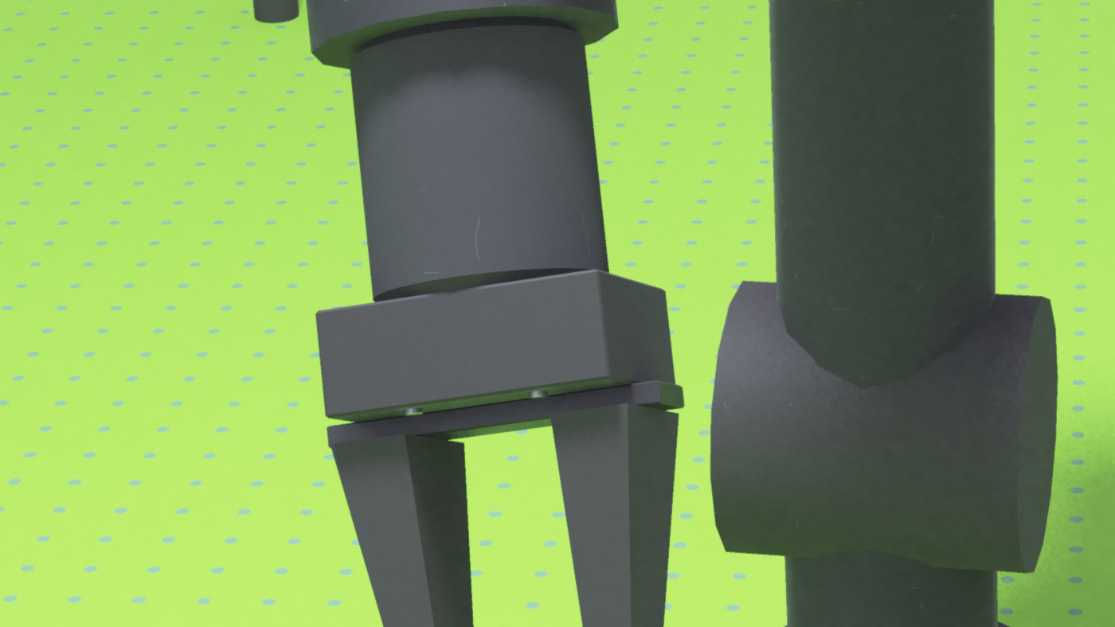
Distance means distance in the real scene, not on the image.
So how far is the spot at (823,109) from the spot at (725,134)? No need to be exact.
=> It's about 0.8 m.
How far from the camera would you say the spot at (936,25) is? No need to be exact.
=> Around 1.4 m.
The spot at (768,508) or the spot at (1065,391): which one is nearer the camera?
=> The closer one is the spot at (768,508).
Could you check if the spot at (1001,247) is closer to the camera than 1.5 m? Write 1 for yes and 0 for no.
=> 0
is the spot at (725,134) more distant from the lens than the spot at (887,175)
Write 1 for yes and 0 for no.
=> 1
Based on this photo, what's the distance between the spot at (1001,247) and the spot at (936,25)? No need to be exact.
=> Approximately 0.6 m.
